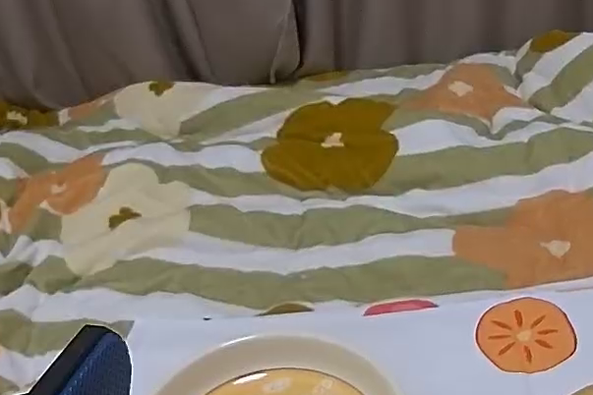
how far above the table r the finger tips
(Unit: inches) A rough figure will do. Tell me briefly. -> To bring its tips level with the table, the hand must descend 11 inches.
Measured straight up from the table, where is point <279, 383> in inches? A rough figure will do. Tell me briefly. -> Relative to the table, the height of point <279, 383> is 0 inches.
